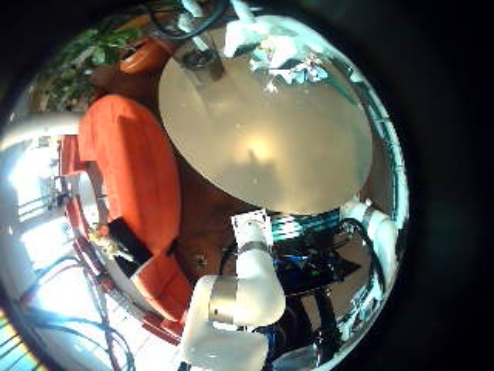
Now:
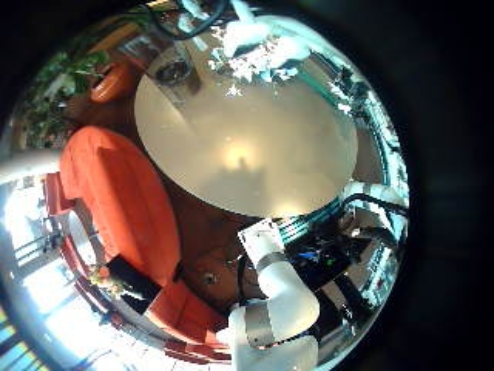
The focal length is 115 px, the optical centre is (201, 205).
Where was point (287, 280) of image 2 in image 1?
[262, 268]
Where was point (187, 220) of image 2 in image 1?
[192, 199]
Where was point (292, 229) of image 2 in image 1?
[285, 228]
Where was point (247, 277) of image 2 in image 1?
[230, 264]
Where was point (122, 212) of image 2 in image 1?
[132, 179]
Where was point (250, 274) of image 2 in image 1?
[233, 261]
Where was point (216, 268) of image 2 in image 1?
[209, 252]
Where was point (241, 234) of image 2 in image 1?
[234, 219]
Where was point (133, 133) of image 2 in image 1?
[154, 107]
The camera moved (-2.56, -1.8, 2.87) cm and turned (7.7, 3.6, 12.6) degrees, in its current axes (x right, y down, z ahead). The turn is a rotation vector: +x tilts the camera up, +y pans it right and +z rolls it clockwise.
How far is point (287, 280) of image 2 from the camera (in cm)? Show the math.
In image 1: (262, 268)
Lens distortion: too large to triangulate
Depth: about 16.0 cm
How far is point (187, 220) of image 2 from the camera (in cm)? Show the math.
In image 1: (192, 199)
Lens distortion: small
Without the rotation = (192, 199) rotated by (-7.7, -3.6, -12.6) degrees = (185, 217)
Parallax in y = 217 - 220 = -3 px, too small to triangulate
Depth: about 112.2 cm
